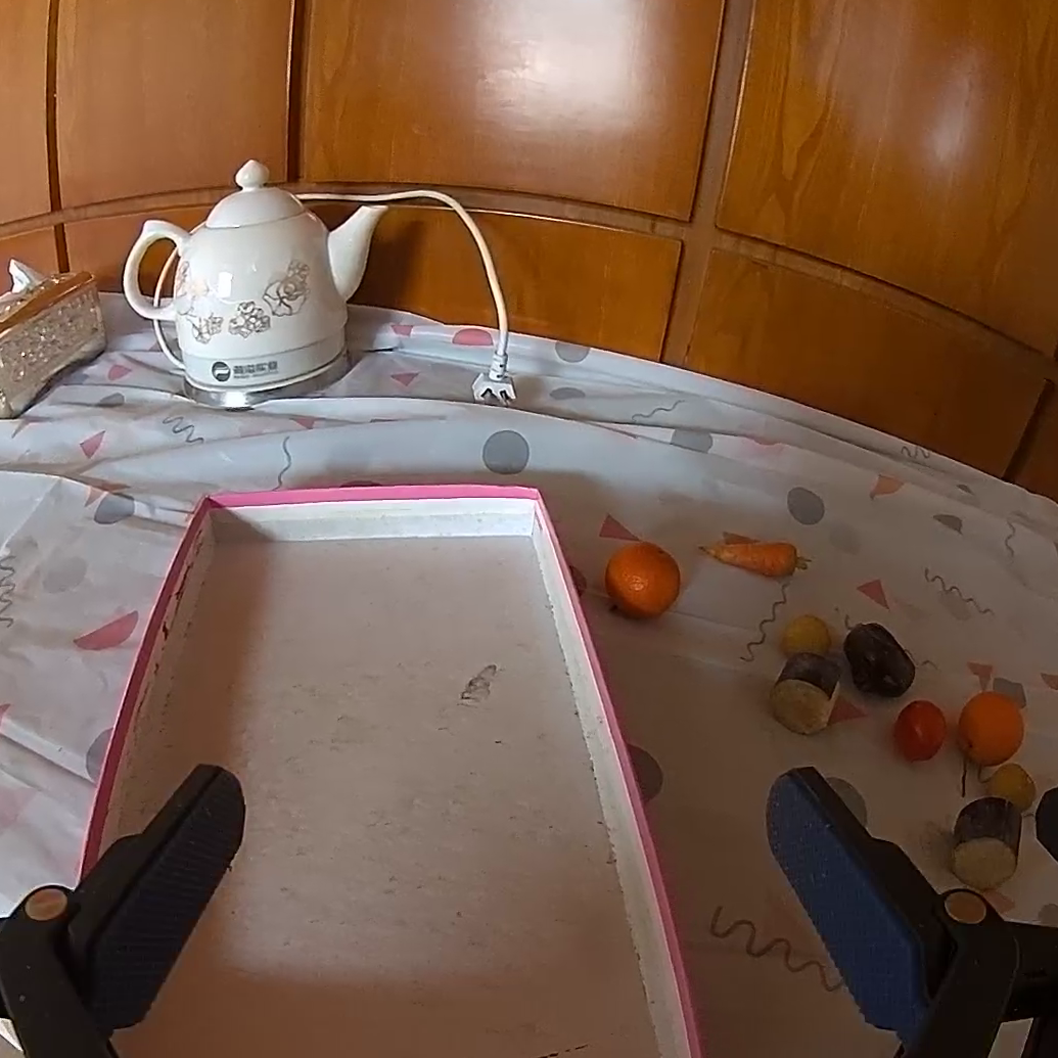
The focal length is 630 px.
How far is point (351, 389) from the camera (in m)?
0.477
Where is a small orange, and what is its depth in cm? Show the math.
Location: (642, 576)
Edges: (605, 580), (680, 580)
Apparent span = 680 - 605 = 75 px
Real span ≈ 3.7 cm
Distance from the camera = focal length × real span / apparent span = 630 × 3.7 / 75 = 31.1 cm
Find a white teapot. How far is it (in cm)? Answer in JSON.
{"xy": [262, 284], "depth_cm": 40.5}
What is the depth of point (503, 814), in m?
0.222
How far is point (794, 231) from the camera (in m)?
0.421
